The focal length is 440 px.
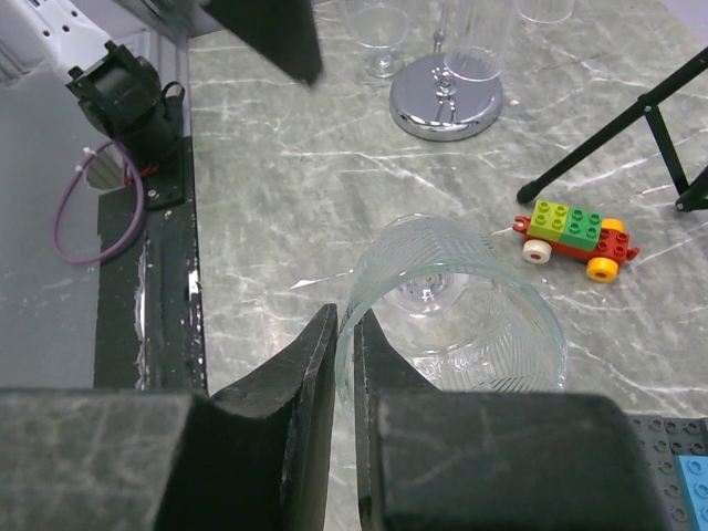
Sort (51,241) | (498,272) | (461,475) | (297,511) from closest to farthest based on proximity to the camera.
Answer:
(461,475)
(297,511)
(498,272)
(51,241)

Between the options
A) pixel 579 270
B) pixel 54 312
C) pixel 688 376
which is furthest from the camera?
pixel 54 312

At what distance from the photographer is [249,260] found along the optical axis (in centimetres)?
49.9

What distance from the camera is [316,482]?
8.0cm

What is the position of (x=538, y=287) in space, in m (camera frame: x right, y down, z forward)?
(0.180, 0.025, 0.444)

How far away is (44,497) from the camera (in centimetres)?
2.9

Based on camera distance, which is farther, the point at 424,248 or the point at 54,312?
the point at 54,312

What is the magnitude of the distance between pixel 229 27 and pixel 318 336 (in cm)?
18.1

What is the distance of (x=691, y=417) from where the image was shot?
37.2 centimetres

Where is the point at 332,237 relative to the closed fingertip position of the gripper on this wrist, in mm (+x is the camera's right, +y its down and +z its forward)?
(-29, -48, 352)

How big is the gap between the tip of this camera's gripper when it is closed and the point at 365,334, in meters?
0.03

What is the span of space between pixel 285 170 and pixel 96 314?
0.28 meters

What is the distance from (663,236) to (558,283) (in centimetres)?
12.7

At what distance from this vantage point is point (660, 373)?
1.285 ft

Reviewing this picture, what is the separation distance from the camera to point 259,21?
0.21 meters

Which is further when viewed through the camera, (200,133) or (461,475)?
(200,133)

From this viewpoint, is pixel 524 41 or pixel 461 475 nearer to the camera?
pixel 461 475

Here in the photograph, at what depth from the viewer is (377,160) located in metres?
0.55

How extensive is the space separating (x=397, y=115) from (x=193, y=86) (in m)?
0.33

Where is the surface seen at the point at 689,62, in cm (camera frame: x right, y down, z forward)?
(24.5, -15.0, 32.2)

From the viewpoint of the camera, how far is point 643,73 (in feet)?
1.85

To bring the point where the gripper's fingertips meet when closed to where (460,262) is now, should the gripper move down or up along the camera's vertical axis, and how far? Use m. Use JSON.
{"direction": "up", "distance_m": 0.019}

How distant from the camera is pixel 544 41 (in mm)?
613

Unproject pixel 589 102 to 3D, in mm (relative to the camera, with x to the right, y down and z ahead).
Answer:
(290, -206, 551)

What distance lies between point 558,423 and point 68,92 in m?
0.85

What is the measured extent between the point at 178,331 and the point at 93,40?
31.9 cm

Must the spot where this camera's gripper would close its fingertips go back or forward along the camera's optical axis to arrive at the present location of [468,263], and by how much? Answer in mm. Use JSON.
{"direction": "back", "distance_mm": 22}
